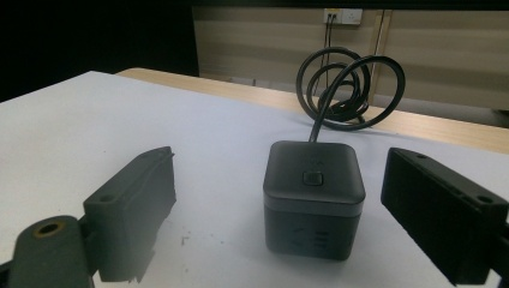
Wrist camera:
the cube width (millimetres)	56
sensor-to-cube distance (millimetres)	147
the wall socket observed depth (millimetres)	1204
